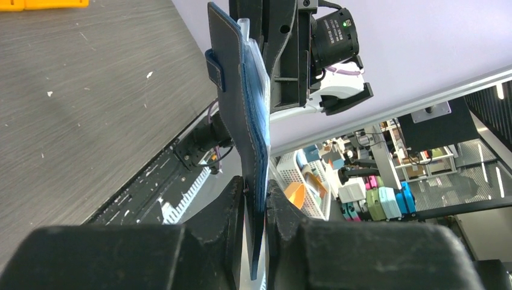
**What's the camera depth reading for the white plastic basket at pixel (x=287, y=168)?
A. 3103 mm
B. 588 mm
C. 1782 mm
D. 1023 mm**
D

